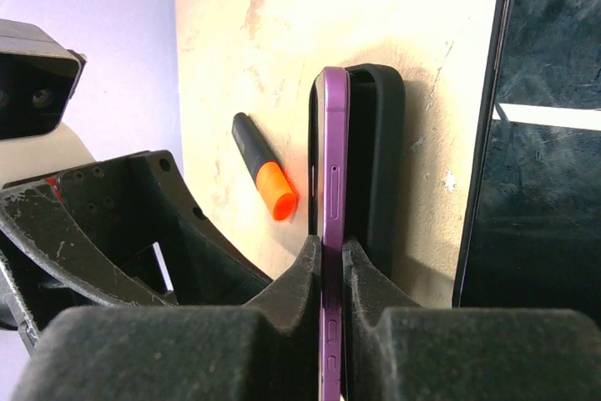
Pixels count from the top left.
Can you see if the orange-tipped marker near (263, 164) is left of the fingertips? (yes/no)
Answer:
yes
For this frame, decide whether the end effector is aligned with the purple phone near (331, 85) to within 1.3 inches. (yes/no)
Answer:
no
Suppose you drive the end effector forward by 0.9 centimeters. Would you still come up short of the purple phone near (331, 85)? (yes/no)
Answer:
yes
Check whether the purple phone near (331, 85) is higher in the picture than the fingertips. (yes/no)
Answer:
yes
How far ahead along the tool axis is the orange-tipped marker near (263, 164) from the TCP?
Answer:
about 9.2 centimeters
